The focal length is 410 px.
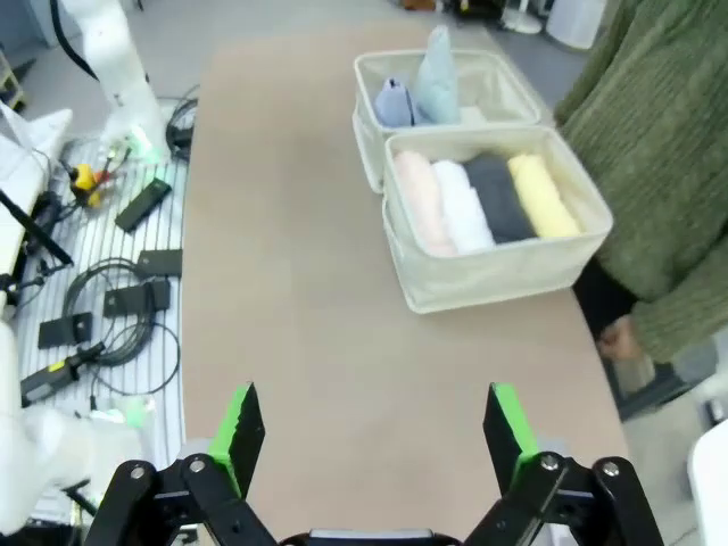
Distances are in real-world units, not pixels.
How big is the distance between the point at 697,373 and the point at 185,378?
4.600ft

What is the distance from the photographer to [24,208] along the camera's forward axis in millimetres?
768

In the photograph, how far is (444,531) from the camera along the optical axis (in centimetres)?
43.6

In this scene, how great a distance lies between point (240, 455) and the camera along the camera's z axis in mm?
109

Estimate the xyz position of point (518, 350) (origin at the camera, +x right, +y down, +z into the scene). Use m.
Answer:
(0.215, 0.097, 0.549)

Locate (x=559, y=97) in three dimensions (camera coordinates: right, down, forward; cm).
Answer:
(121.4, -115.6, 221.6)

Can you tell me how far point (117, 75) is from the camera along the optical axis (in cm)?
72.8

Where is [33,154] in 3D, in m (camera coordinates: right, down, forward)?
(-0.905, -0.348, 0.826)

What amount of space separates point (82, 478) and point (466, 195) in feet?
2.232

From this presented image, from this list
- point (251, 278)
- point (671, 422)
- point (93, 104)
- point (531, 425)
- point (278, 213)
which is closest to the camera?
point (531, 425)

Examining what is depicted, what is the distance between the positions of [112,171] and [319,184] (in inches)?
23.21

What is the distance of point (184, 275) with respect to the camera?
0.602 m

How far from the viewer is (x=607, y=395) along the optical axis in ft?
1.685

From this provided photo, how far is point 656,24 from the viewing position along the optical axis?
0.390 metres

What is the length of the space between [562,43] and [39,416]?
11.620ft

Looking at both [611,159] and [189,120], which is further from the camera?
[189,120]

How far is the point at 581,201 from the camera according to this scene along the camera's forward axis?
0.542m

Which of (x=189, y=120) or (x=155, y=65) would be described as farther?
(x=155, y=65)

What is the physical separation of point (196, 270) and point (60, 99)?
293.6cm

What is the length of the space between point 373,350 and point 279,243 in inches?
8.82

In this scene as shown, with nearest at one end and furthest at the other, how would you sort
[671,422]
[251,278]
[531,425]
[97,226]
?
1. [531,425]
2. [251,278]
3. [97,226]
4. [671,422]

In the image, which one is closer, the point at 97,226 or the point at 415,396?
the point at 415,396

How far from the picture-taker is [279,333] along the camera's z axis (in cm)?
56.0
